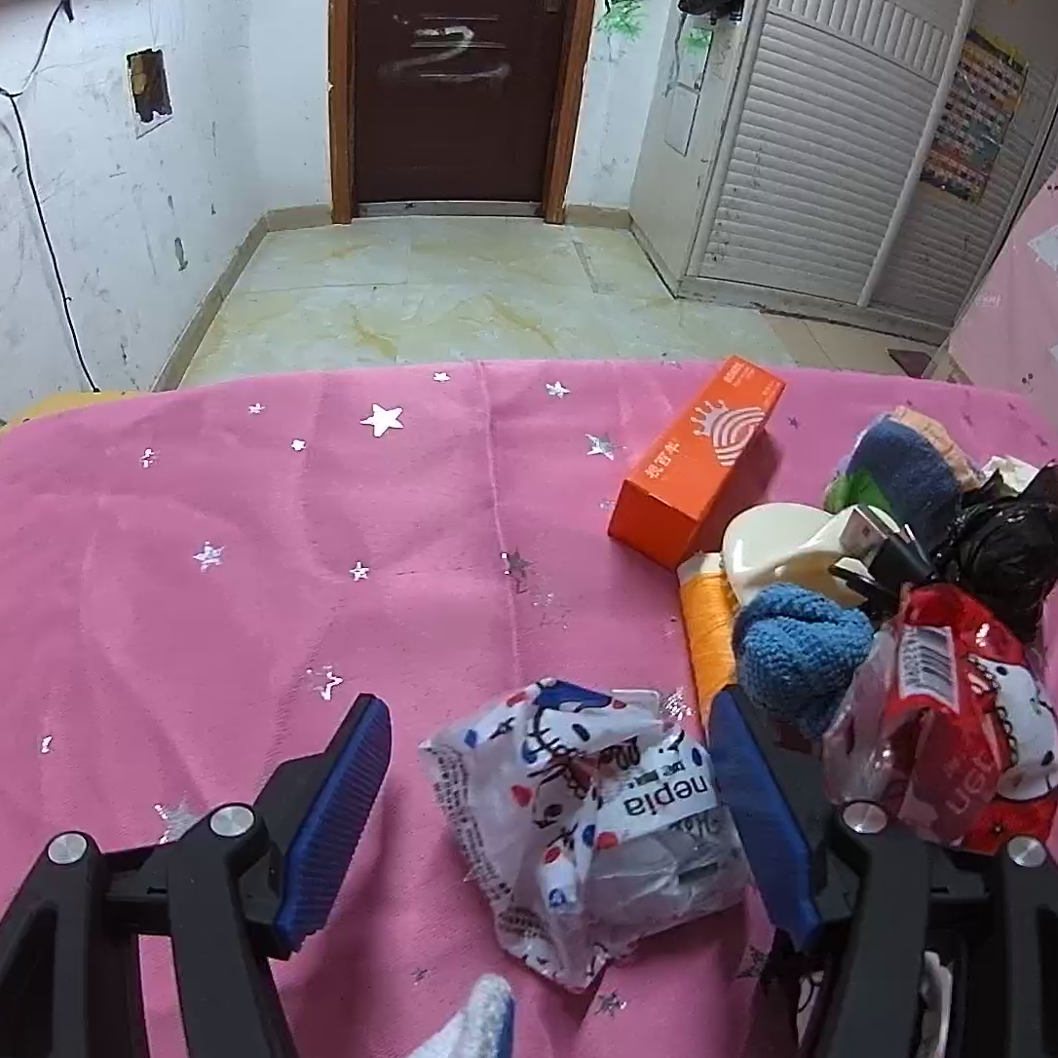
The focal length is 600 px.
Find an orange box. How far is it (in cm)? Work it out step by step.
Location: (674, 484)
Edges: (661, 436), (728, 477)
Size in the image = √((728 − 661)² + (477 − 436)²) = 79 px
True size ≈ 2.3 cm
Depth = focal length × true size / size in the image = 600 × 2.3 / 79 = 17.5 cm
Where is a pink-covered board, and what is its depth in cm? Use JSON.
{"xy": [170, 589], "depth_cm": 14.6}
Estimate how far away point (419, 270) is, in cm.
173.9
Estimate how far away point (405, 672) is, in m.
0.143
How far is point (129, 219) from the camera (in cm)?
91.8
